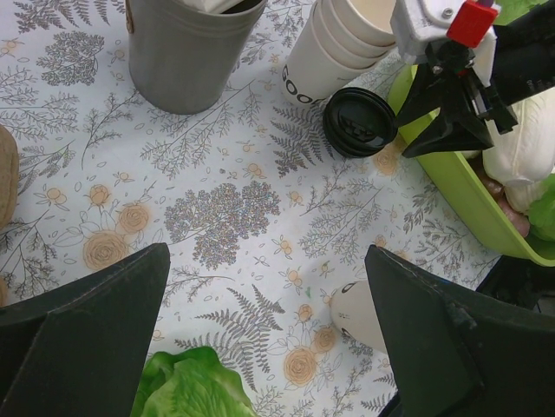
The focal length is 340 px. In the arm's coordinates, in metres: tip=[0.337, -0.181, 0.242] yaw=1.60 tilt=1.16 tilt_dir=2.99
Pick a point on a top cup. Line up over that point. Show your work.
Top cup: at (367, 17)
Going straight down, the gripper lands at: (187, 276)
Error right in the image ≈ 0.111 m
Error up in the image ≈ 0.214 m
Image right, in the arm's axes = (cos(yaw), sin(yaw)) = (cos(1.60), sin(1.60)) = (-0.029, 1.000)
Image up, in the arm's axes = (-sin(yaw), cos(yaw)) = (-1.000, -0.029)
Move = error right × image right + error up × image up = 0.111 × (-0.029, 1.000) + 0.214 × (-1.000, -0.029) = (-0.217, 0.105) m
New position = tip + move = (0.337, -0.181) + (-0.217, 0.105) = (0.120, -0.076) m
Distance to move = √((-0.217)² + 0.105²) = 0.241 m
Lined up before the move (within 0.02 m)? 0.241 ≥ 0.02, so no
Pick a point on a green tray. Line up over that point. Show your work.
Green tray: at (447, 168)
Going straight down, the gripper lands at: (187, 276)
Error right in the image ≈ 0.318 m
Error up in the image ≈ 0.145 m
Image right, in the arm's axes = (cos(yaw), sin(yaw)) = (cos(1.60), sin(1.60)) = (-0.029, 1.000)
Image up, in the arm's axes = (-sin(yaw), cos(yaw)) = (-1.000, -0.029)
Move = error right × image right + error up × image up = 0.318 × (-0.029, 1.000) + 0.145 × (-1.000, -0.029) = (-0.154, 0.314) m
New position = tip + move = (0.337, -0.181) + (-0.154, 0.314) = (0.183, 0.133) m
Distance to move = √((-0.154)² + 0.314²) = 0.350 m
Lined up before the move (within 0.02 m)? 0.350 ≥ 0.02, so no
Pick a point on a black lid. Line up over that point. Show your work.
Black lid: at (359, 119)
Going straight down, the gripper lands at: (187, 276)
Error right in the image ≈ 0.199 m
Error up in the image ≈ 0.203 m
Image right, in the arm's axes = (cos(yaw), sin(yaw)) = (cos(1.60), sin(1.60)) = (-0.029, 1.000)
Image up, in the arm's axes = (-sin(yaw), cos(yaw)) = (-1.000, -0.029)
Move = error right × image right + error up × image up = 0.199 × (-0.029, 1.000) + 0.203 × (-1.000, -0.029) = (-0.209, 0.193) m
New position = tip + move = (0.337, -0.181) + (-0.209, 0.193) = (0.128, 0.012) m
Distance to move = √((-0.209)² + 0.193²) = 0.284 m
Lined up before the move (within 0.02 m)? 0.284 ≥ 0.02, so no
